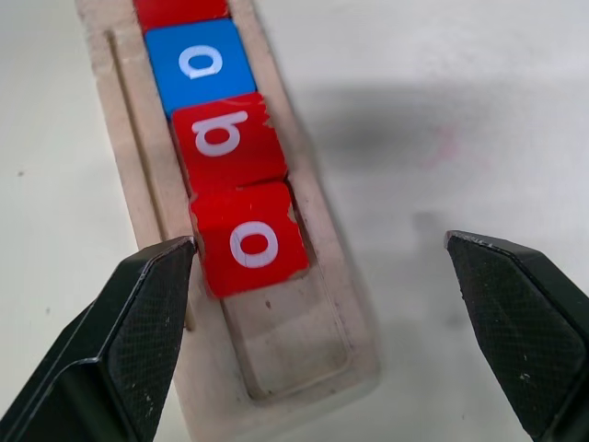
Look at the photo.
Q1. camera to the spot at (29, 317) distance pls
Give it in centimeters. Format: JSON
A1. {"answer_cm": 11.7}

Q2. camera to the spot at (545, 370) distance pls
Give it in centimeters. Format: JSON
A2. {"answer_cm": 6.5}

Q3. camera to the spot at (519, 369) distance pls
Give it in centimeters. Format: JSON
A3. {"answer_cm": 7.2}

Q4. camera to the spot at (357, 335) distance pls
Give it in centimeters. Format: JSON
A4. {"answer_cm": 12.6}

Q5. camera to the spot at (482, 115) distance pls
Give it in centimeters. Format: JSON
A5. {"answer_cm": 16.2}

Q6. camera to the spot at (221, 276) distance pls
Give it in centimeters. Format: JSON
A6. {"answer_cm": 10.8}

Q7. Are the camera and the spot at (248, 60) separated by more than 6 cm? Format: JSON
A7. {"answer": true}

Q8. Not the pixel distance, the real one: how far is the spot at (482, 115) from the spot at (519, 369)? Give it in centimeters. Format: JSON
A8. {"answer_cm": 12.5}

